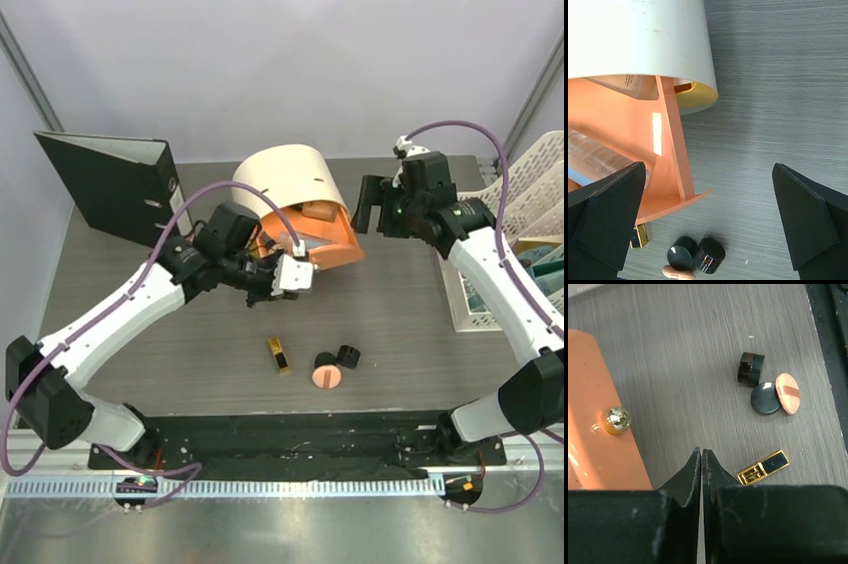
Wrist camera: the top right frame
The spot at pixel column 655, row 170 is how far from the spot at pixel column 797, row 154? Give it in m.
0.227 metres.

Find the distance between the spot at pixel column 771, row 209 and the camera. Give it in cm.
36.0 centimetres.

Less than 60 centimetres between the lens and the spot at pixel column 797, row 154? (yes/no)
Yes.

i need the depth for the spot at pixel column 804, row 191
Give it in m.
0.098 metres.

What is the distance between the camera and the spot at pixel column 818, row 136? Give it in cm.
33.5 centimetres.

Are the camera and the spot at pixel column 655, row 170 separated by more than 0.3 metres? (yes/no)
No.

